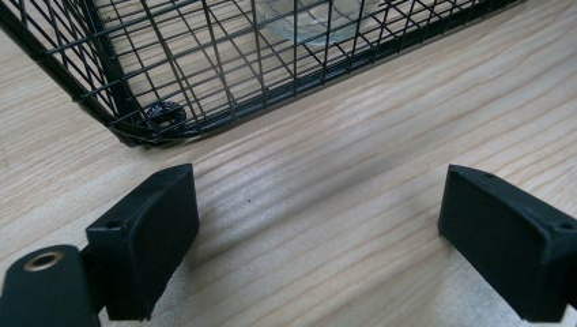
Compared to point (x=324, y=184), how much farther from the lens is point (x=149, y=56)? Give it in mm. roughly 26 millimetres
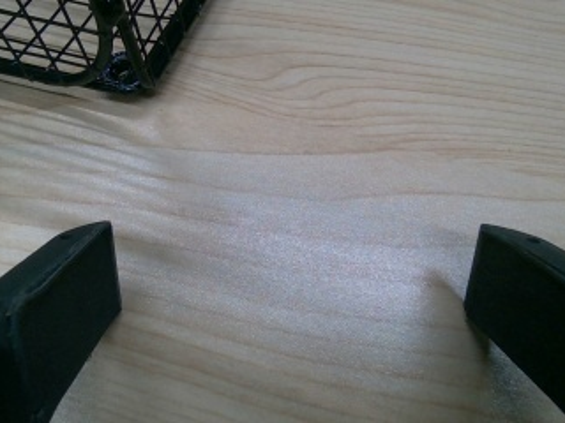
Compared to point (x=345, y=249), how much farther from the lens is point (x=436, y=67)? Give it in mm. roughly 35 millimetres
